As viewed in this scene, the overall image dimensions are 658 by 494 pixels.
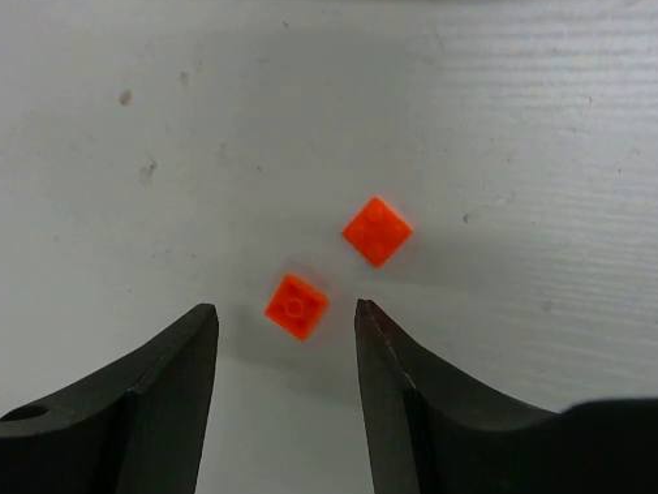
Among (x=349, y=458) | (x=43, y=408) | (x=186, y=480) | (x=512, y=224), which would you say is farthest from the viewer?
(x=349, y=458)

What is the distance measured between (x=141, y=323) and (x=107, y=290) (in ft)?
0.062

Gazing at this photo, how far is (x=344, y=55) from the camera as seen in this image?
15.7 cm

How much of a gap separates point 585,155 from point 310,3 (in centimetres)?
9.2

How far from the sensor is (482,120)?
0.149 metres

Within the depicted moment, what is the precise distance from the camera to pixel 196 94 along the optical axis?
0.563ft

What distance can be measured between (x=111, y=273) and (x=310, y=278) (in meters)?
0.079

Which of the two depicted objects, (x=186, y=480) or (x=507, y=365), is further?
(x=507, y=365)

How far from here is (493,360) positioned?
0.156 meters

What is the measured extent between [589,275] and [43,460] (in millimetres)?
140

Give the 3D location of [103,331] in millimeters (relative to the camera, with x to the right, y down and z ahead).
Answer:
(-87, 33, 194)

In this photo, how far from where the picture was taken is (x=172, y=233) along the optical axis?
180 mm

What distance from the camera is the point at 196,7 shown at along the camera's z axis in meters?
0.168

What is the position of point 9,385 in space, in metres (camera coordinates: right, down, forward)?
(-0.136, 0.059, 0.210)

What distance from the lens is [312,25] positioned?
0.158 meters

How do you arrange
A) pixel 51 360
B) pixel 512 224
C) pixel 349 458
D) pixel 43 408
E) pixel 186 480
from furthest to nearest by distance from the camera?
pixel 51 360 > pixel 349 458 > pixel 512 224 > pixel 186 480 > pixel 43 408

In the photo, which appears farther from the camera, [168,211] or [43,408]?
[168,211]

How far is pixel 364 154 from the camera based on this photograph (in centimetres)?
15.9

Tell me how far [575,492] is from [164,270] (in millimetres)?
166

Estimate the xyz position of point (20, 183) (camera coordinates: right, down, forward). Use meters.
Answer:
(-0.122, -0.025, 0.196)

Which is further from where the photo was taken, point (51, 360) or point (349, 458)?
point (51, 360)

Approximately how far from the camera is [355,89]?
0.157m

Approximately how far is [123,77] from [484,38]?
0.396 ft
